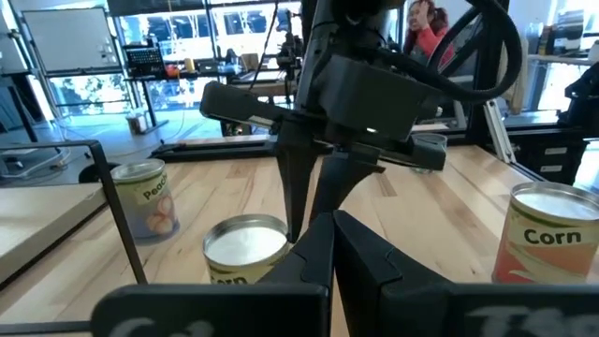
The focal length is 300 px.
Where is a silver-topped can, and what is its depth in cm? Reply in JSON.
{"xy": [140, 178], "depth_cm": 37.3}
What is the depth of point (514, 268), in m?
0.275
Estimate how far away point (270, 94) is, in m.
1.881
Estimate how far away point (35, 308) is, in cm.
31.3
